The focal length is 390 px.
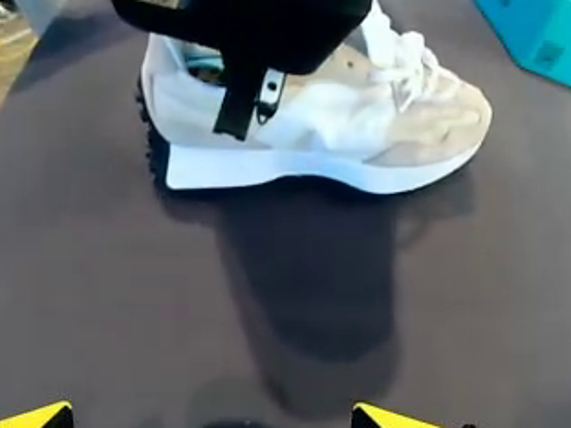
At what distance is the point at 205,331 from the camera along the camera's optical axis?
24.5 cm

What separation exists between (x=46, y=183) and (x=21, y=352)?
0.150 m

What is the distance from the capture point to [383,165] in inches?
10.83

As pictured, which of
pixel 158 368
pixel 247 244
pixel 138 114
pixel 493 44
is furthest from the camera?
pixel 493 44

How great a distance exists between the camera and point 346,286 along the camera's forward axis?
0.886ft

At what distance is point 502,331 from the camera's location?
0.264 meters

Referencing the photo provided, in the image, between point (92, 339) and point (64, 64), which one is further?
point (64, 64)

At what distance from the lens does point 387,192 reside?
1.023 feet

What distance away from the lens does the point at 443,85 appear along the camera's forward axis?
11.24 inches

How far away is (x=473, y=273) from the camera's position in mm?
285

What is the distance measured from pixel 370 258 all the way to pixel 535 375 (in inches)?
6.93

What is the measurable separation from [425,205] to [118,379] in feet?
0.894

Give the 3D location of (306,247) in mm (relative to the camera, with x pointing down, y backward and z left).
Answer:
(24, -282, -16)

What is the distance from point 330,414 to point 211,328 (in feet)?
0.326

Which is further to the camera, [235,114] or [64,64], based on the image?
[64,64]

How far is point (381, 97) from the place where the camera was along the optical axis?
261 mm

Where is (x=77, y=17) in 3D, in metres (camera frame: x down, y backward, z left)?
(-0.285, -0.425, 0.265)

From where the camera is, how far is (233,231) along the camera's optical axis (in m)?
0.283

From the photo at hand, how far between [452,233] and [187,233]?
21.4 centimetres

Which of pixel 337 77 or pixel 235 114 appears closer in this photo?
pixel 235 114

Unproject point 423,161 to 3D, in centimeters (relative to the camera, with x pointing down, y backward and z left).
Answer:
(-4.1, -27.8, -10.5)

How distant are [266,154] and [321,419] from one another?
0.596 ft

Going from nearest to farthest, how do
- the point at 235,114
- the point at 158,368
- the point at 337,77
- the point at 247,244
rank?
the point at 235,114, the point at 158,368, the point at 337,77, the point at 247,244
